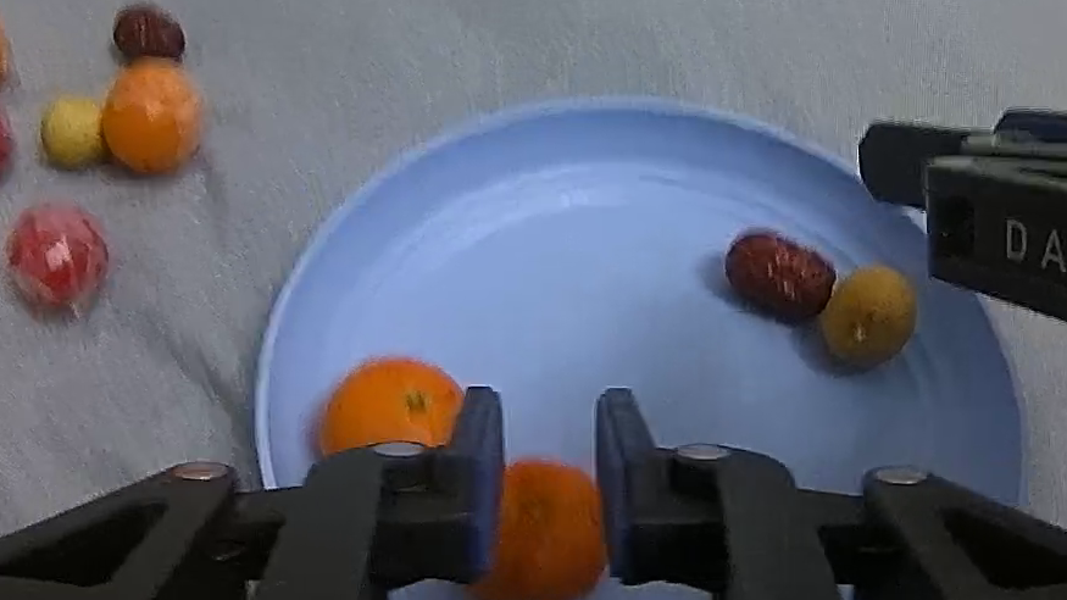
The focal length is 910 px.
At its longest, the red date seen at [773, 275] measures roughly 3.3 cm.
